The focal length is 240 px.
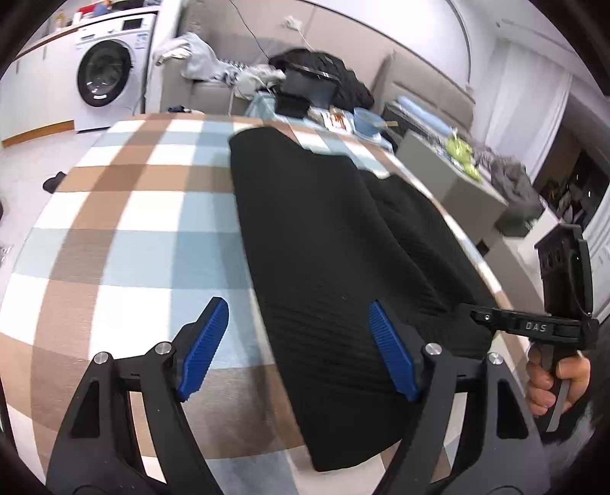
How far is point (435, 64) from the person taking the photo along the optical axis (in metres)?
2.32

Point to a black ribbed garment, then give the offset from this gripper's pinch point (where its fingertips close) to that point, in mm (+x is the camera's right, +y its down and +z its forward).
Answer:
(324, 236), offset (27, -38, 95)

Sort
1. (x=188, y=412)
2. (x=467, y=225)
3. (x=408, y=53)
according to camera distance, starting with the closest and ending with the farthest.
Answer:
1. (x=188, y=412)
2. (x=467, y=225)
3. (x=408, y=53)

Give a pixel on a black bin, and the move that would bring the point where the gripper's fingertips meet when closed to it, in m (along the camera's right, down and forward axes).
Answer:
(309,90), offset (0.065, -0.847, 0.948)

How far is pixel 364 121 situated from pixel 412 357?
4.057 ft

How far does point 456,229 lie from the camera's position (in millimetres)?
445

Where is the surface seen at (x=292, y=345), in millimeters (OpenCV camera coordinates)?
(-3, 73, 150)

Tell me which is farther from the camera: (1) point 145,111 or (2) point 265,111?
(1) point 145,111

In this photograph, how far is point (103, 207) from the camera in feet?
0.69

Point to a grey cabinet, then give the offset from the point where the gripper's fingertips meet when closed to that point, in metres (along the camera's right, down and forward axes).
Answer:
[439, 168], offset (0.592, -0.336, 0.684)

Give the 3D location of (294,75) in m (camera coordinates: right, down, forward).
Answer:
(-0.017, -0.904, 1.051)

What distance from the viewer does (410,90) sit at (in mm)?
2539

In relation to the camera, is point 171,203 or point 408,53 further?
point 408,53

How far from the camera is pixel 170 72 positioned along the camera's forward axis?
1027 mm

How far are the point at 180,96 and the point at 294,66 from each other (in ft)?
2.50

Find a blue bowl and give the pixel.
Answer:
(368, 120)

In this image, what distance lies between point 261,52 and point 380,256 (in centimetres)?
235.9

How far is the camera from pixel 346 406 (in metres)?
0.12

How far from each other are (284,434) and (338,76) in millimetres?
2072

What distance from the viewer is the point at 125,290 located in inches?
6.35

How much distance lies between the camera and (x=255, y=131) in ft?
1.11

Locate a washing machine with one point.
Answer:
(105, 72)
